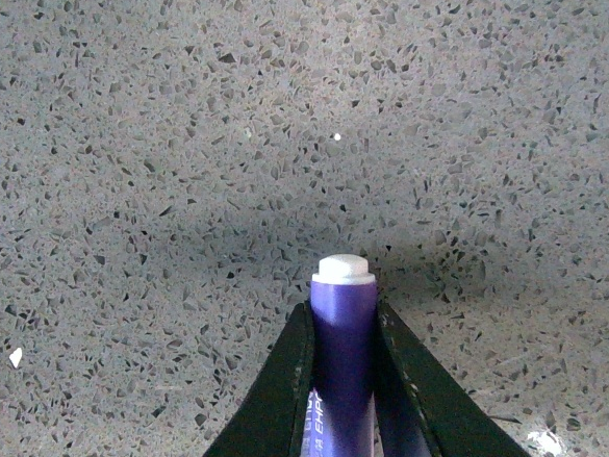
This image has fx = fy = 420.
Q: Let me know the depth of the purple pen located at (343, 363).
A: 8.8 cm.
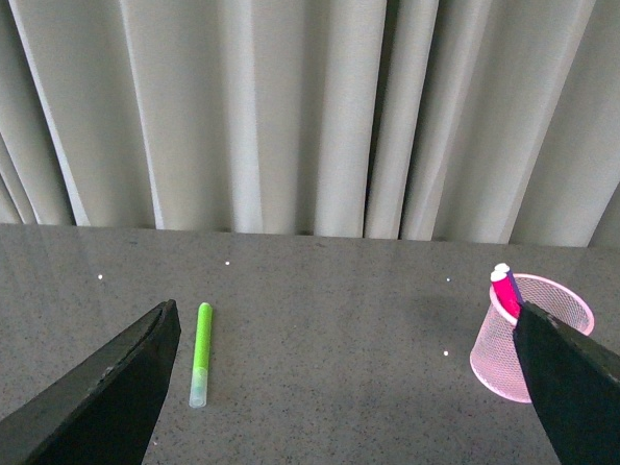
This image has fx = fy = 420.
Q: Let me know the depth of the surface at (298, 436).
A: 37.1 cm.
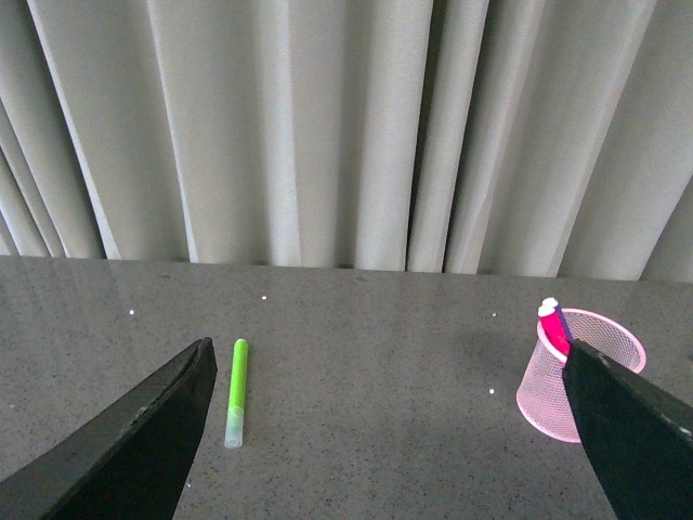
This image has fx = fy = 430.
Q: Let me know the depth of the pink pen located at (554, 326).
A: 39.8 cm.
